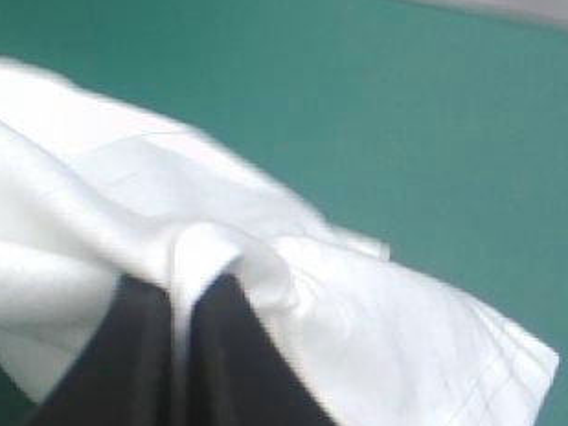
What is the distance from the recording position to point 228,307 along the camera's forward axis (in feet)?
0.353

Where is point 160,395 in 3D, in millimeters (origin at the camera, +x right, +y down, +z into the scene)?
(-12, 18, 94)

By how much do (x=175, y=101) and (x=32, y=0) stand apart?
0.101m

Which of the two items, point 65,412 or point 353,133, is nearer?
point 65,412

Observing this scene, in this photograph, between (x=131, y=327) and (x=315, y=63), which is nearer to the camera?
(x=131, y=327)

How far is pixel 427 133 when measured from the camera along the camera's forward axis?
0.426m

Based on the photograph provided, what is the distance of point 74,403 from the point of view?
87 mm

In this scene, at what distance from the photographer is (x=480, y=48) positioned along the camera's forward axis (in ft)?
1.455

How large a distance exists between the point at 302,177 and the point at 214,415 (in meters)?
0.333

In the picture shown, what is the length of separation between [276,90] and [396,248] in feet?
0.307

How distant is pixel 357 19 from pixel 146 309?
1.197 feet

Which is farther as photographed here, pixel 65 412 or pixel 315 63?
pixel 315 63

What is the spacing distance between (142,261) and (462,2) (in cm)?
130.9

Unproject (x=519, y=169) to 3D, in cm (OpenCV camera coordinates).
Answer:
(10.3, -2.0, 42.0)

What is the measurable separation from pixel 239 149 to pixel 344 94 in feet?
0.190

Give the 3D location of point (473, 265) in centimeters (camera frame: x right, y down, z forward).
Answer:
(7.9, 2.1, 40.4)

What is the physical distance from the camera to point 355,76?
0.438m

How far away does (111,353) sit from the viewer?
95mm

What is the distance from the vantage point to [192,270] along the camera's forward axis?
117 millimetres

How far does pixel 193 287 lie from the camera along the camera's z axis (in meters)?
0.113

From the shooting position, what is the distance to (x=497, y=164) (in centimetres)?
42.1
